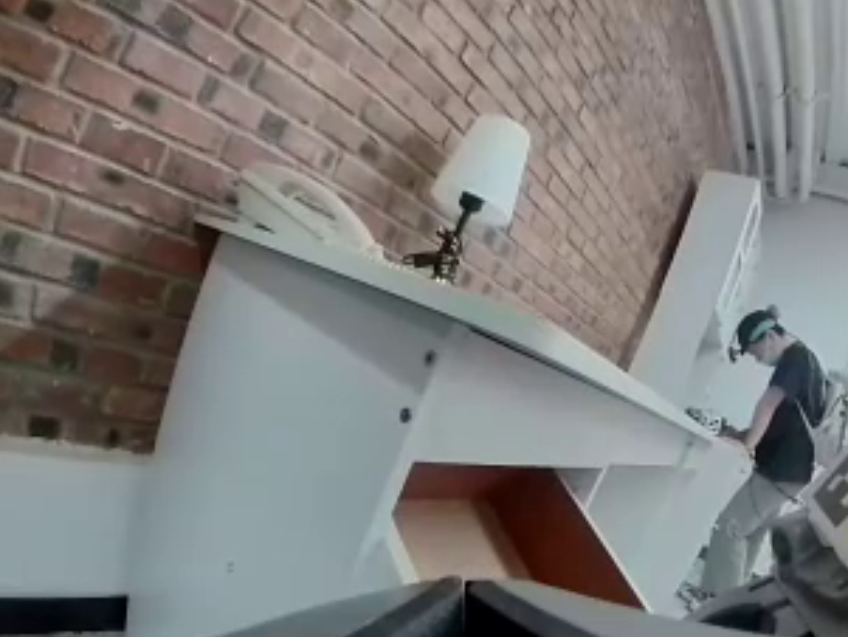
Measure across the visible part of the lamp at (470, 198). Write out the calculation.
Physical size ≈ 15.0 cm
Endpoints: (437, 178), (509, 222)
Apparent size = √((509 - 437)² + (222 - 178)²) = 84 px
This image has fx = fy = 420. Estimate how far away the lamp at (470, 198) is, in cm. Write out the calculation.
Depth = focal length × physical size / apparent size = 420 × 15.0 / 84 = 75.0 cm
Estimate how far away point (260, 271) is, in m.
0.379
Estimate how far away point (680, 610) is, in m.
1.836
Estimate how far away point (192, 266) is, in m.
0.565
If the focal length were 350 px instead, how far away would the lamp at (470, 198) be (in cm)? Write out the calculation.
Depth = focal length × physical size / apparent size = 350 × 15.0 / 84 = 62.5 cm
